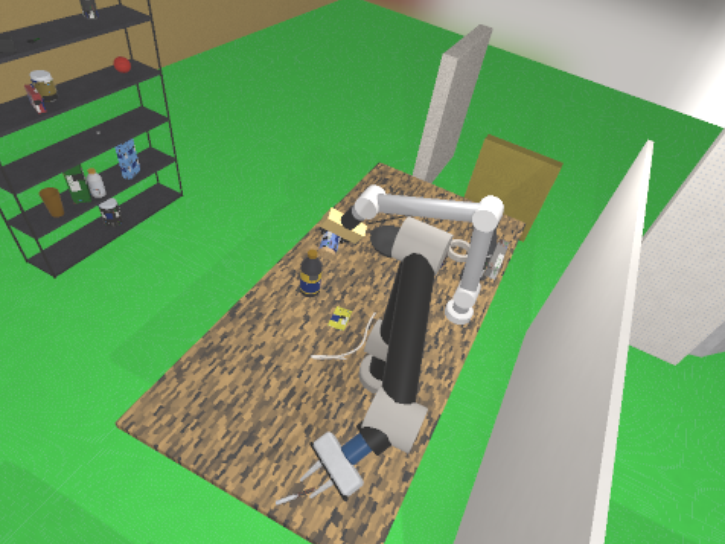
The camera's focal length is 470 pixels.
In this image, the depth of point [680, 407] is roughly 2.2 metres.
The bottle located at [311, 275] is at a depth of 1.5 metres.
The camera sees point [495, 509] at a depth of 1.2 metres.
